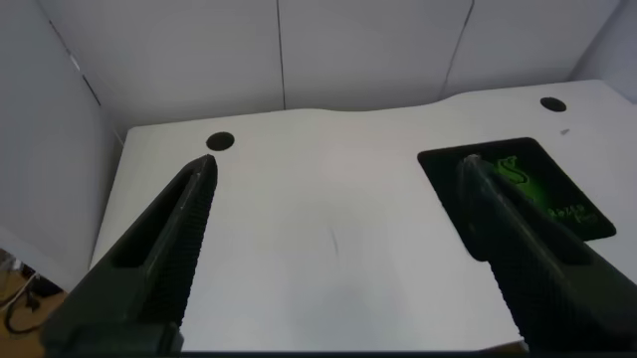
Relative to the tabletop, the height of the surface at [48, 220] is 10.7 cm.
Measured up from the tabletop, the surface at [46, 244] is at 9.7 cm.
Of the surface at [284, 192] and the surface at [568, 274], the surface at [284, 192] is lower.
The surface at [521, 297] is 38.7 cm above the tabletop.
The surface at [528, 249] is 39.9 cm above the tabletop.
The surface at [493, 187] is 39.5 cm above the tabletop.
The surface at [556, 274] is 40.3 cm above the tabletop.
